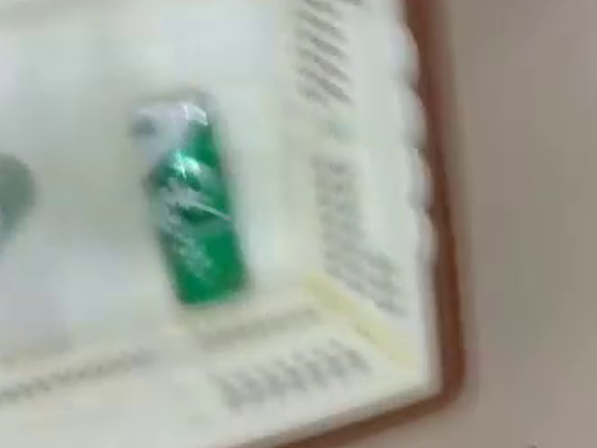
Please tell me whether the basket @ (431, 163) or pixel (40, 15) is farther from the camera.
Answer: pixel (40, 15)
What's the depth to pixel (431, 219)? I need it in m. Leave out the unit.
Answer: 0.279
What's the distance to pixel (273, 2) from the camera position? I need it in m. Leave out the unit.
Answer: 0.417
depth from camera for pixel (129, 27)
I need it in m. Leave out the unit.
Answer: 0.402
